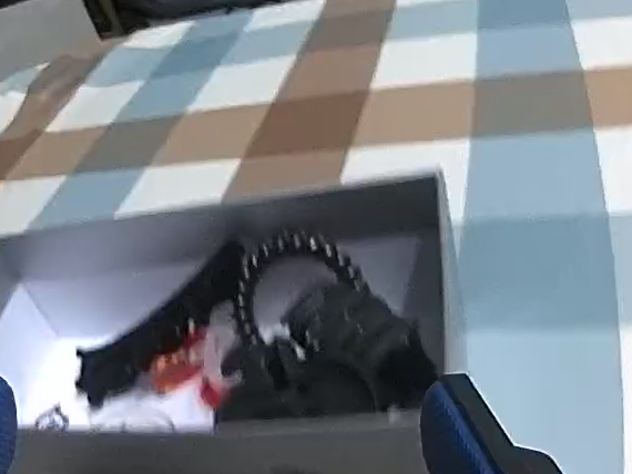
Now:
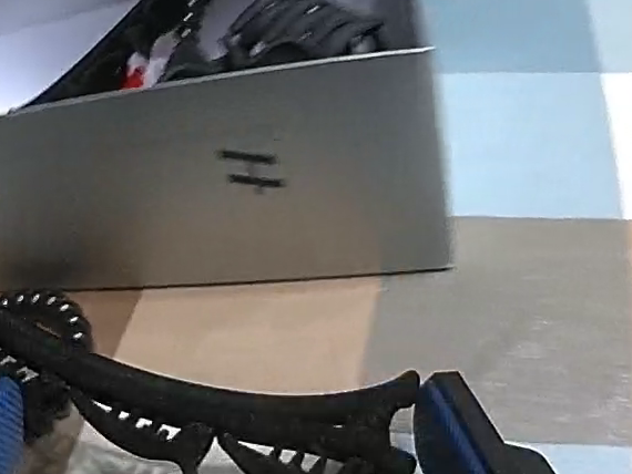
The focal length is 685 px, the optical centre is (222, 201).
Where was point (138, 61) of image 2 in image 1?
[196, 326]
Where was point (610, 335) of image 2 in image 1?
out of view
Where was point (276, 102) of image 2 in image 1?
[322, 445]
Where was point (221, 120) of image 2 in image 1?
[275, 453]
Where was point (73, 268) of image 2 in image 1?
out of view
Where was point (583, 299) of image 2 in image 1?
out of view
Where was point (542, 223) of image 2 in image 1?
out of view
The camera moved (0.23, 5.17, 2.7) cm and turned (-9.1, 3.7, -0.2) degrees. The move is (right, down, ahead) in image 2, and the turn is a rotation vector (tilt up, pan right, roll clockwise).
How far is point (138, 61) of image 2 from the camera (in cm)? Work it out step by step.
Match in image 1: (196, 326)
Lens distortion: small
Corrected for the turn = (196, 326) rotated by (9.1, -3.7, 0.2) degrees = (152, 216)
Disparity in y = 216 - 61 = 155 px
Pixels from centre = 216 - 201 = 15 px
Depth = (focal length * move down - pixels from centre * move ahead) / disparity = (685 * 5.17 - 15 * 2.7) / 155 = (3541.45 - 40.5) / 155 = 3500.95 / 155 = 22.6 cm
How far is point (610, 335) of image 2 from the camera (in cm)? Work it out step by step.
Match in image 1: out of view, so can't triangulate
Depth ≈ 13.4 cm
